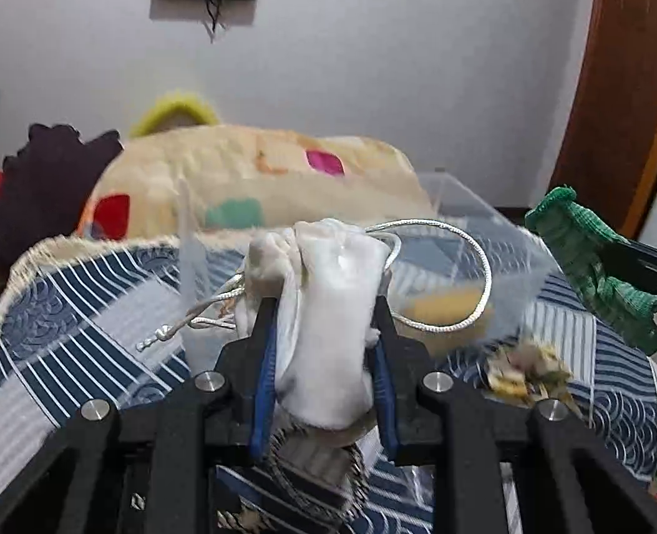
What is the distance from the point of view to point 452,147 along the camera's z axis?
1.85 metres

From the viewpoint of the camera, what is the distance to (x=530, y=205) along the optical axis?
2.31 m

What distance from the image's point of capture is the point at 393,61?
1.49 metres

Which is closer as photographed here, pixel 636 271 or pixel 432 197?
pixel 636 271

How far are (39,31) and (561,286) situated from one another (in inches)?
67.91

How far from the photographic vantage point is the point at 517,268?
284 millimetres

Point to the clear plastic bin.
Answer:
(475, 222)

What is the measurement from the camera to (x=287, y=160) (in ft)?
2.49

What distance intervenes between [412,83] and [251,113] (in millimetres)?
747

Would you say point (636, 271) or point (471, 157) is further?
point (471, 157)

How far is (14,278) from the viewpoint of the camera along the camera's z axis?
27.3 cm

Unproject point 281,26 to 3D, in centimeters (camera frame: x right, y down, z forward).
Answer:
(-18.4, -92.5, 127.2)

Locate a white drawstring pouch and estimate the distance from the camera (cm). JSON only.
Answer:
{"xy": [333, 309], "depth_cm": 9.8}

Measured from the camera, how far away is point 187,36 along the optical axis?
1.19 m

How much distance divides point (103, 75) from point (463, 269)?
4.825 ft

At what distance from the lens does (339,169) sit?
81.1cm

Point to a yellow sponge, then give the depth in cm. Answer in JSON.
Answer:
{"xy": [450, 309], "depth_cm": 22.6}

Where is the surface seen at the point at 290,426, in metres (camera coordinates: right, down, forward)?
(-0.022, 0.094, 0.211)

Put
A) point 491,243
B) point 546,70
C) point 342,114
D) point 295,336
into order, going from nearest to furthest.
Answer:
point 295,336
point 491,243
point 342,114
point 546,70

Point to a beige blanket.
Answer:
[251, 172]

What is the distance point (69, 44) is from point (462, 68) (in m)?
1.76
